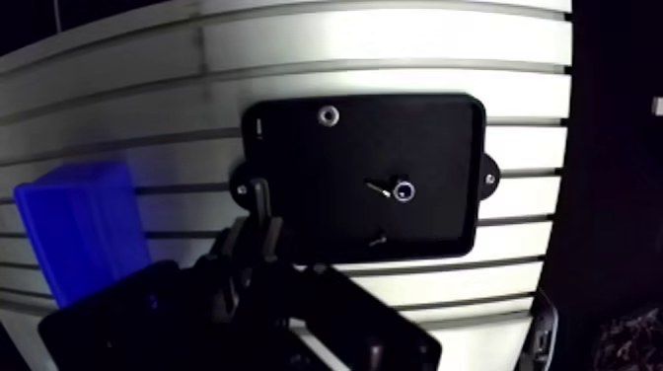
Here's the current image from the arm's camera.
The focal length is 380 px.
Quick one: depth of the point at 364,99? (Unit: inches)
~11.8 in.
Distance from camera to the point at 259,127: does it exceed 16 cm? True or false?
True.
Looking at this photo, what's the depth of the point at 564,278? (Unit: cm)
~149.8 cm.
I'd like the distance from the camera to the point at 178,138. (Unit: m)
~0.325 m.
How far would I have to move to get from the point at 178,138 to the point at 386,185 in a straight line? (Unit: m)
~0.193 m.
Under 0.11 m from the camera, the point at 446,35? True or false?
False.
